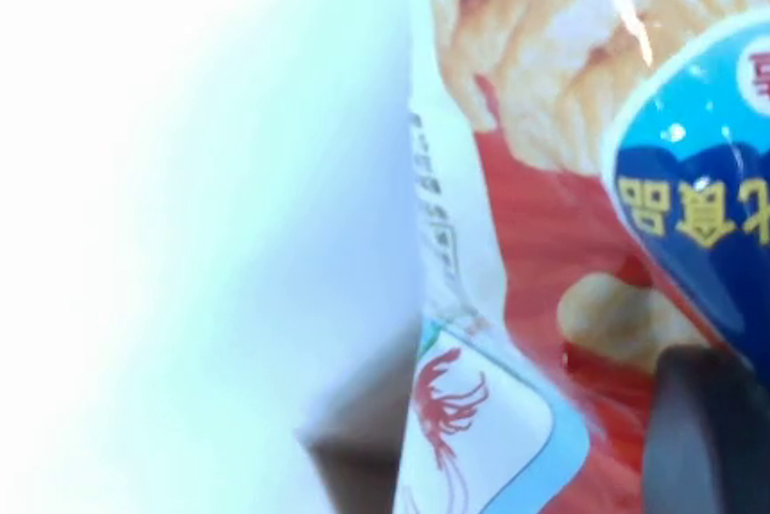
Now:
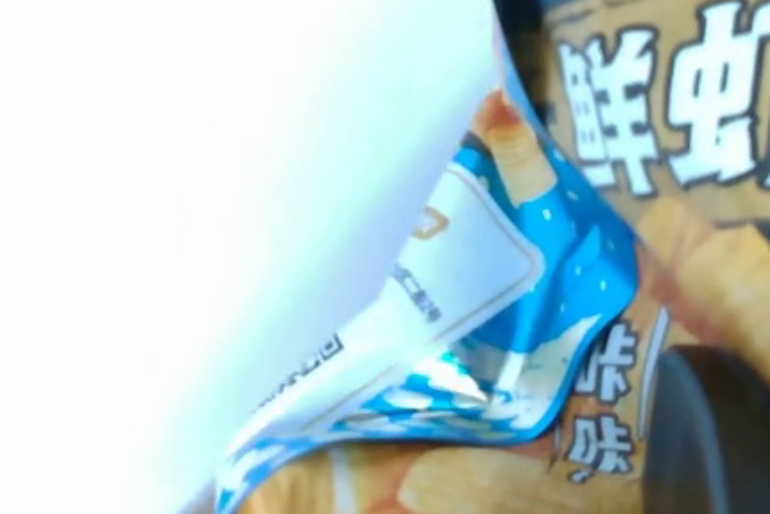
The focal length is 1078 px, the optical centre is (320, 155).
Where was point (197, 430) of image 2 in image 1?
[365, 315]
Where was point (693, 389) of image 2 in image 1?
on the gripper
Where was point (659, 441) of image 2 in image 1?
on the gripper
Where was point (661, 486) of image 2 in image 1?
on the gripper
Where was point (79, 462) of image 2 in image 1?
[219, 352]
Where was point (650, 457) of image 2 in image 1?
on the gripper
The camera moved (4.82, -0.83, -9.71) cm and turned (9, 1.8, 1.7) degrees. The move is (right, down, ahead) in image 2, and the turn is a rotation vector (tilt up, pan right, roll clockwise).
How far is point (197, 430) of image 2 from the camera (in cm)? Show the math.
Same point in image 1: (365, 315)
Lens distortion: small
Corrected for the turn = (365, 315) rotated by (-9, -1.8, -1.7) degrees = (340, 492)
Shift in x = 340 − 197 = 143 px
Pixels from centre = 340 − 320 = 20 px
Depth = (focal length × move right − pixels from centre × move ahead) ÷ shift = (1078 × 4.82 − 20 × (-9.71)) ÷ 143 = (5195.96 − (-194.2)) ÷ 143 = 5390.16 ÷ 143 = 37.7 cm
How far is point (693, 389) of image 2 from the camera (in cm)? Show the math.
Same point in image 1: it moves with the camera, so can't triangulate
Depth ≈ 10.0 cm
